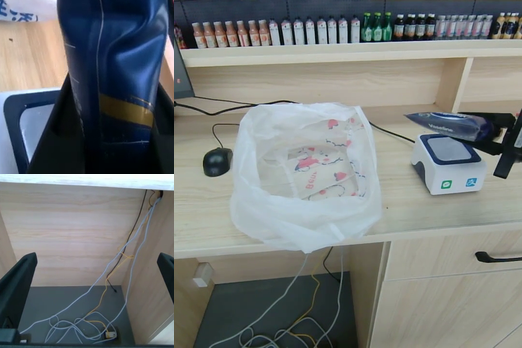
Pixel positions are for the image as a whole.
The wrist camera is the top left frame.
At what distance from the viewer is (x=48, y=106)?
19.5 cm

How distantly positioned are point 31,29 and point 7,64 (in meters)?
0.096

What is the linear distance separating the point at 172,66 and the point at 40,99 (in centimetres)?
29.5

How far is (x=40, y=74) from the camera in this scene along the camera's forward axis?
1.056 ft

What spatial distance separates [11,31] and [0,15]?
0.103 feet

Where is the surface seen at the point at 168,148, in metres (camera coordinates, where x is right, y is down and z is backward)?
(0.026, 0.019, -0.073)

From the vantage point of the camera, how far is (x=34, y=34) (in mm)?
339

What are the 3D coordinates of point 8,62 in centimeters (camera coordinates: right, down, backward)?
(-9.1, -2.8, -26.7)

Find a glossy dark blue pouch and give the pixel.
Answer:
(110, 55)

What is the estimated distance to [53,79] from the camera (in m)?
0.350

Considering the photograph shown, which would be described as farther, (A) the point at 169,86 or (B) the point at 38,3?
(A) the point at 169,86

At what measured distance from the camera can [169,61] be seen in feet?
1.342

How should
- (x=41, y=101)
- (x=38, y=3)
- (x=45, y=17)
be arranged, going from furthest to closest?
(x=45, y=17) > (x=38, y=3) > (x=41, y=101)

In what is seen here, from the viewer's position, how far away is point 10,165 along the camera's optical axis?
146 millimetres

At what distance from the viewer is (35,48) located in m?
0.332

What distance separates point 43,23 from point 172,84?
0.801 ft

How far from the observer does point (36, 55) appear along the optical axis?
1.077 feet

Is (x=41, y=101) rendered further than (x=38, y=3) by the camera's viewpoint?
No
